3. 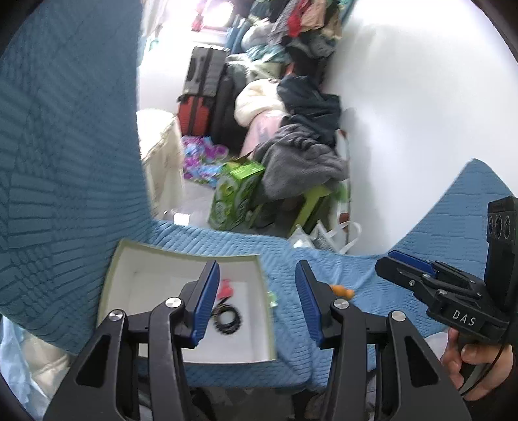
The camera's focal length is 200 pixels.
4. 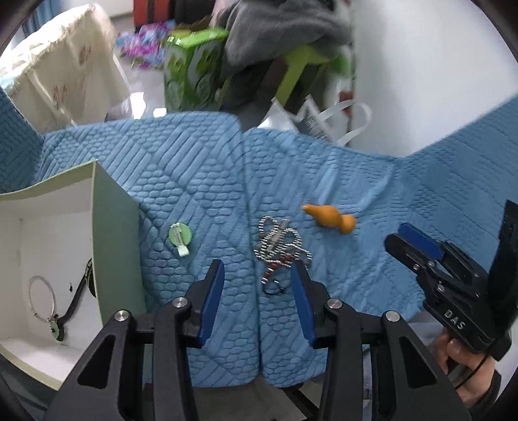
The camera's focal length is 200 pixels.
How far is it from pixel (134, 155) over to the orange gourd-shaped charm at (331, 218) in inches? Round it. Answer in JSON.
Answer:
{"answer_in": 10}
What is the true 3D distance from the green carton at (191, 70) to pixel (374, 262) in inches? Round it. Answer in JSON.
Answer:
{"answer_in": 27}
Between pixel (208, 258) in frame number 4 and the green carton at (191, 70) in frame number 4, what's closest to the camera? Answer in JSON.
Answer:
{"answer": "pixel (208, 258) in frame number 4"}
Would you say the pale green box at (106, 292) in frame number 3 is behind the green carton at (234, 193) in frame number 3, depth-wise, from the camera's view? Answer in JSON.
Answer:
{"answer": false}
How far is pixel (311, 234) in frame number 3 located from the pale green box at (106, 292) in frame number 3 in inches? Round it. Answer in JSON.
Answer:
{"answer_in": 32}
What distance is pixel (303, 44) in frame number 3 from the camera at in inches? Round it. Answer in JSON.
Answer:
{"answer_in": 39}
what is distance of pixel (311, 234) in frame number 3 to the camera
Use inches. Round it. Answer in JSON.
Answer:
{"answer_in": 34}
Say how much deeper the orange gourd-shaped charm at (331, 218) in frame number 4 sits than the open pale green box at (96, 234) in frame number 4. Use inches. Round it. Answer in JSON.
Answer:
{"answer_in": 6}
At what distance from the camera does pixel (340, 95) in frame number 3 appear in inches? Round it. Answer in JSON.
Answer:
{"answer_in": 42}
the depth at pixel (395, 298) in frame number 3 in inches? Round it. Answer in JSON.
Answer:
{"answer_in": 19}
